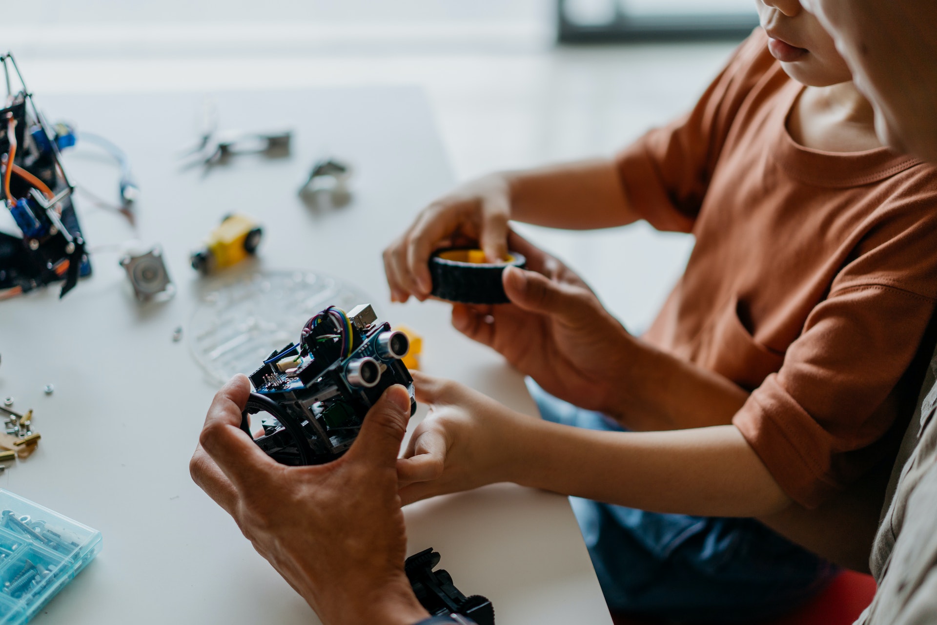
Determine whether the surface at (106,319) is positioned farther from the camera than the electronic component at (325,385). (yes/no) Yes
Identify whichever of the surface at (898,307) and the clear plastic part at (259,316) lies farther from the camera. The clear plastic part at (259,316)
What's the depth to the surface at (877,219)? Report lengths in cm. 66.7 cm
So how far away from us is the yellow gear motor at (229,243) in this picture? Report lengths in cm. 80.4 cm
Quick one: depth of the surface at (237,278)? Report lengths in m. 0.804 m
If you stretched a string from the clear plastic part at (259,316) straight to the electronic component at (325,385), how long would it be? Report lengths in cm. 19.7 cm
